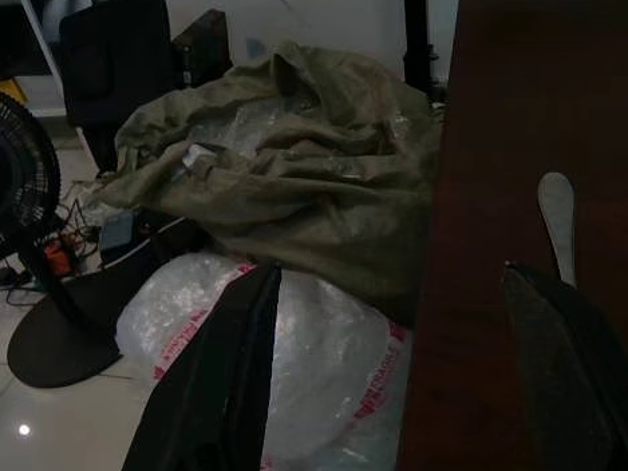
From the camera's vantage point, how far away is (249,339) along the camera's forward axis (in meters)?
0.083

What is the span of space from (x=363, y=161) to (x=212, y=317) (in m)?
0.739

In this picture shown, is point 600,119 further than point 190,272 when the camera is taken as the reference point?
No

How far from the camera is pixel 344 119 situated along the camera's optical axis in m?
0.965

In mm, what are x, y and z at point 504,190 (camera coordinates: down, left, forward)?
(-22, -93, 266)

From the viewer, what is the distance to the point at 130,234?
1.356 meters

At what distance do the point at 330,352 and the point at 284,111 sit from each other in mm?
469

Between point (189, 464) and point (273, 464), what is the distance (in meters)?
0.773

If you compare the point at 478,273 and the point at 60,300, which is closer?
the point at 478,273

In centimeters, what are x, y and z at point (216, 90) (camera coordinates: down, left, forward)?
(-26.9, 17.9, 102.2)

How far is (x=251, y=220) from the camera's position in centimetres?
83.2

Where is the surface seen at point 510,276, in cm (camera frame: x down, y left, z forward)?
(0.7, -3.6, 9.9)

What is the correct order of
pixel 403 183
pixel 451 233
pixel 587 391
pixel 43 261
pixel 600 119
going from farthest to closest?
pixel 43 261 > pixel 403 183 > pixel 600 119 > pixel 451 233 > pixel 587 391

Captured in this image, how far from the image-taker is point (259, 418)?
8.7cm

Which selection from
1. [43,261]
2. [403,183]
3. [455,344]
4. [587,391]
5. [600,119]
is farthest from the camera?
[43,261]

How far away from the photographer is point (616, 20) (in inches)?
15.76

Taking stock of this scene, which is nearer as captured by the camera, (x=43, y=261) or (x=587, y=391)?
(x=587, y=391)

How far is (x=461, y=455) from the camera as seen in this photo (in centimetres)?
16.9

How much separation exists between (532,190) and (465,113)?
0.086m

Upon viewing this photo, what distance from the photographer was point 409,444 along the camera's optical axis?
17.3 cm

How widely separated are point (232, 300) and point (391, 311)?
80.5 cm

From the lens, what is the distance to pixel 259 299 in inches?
3.47
